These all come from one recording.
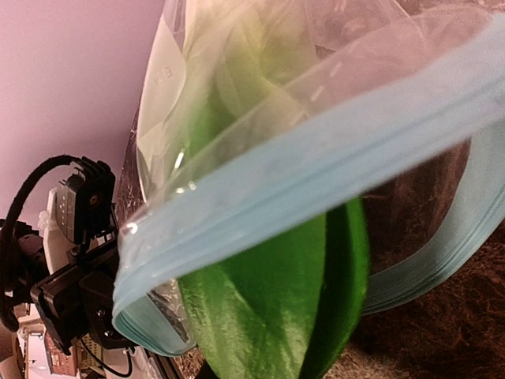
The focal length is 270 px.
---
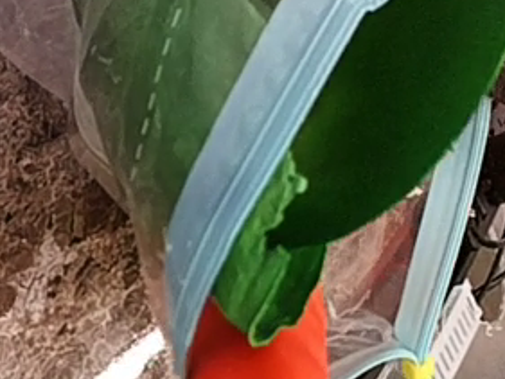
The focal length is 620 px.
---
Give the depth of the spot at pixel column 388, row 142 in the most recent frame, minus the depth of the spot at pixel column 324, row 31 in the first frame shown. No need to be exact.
-4 centimetres

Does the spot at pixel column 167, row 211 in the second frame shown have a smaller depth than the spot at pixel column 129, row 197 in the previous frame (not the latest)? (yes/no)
yes

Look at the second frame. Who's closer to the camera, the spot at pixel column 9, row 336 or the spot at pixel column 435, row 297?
the spot at pixel column 435, row 297

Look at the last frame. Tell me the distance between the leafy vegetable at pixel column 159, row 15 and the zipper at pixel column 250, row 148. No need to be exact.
3 centimetres

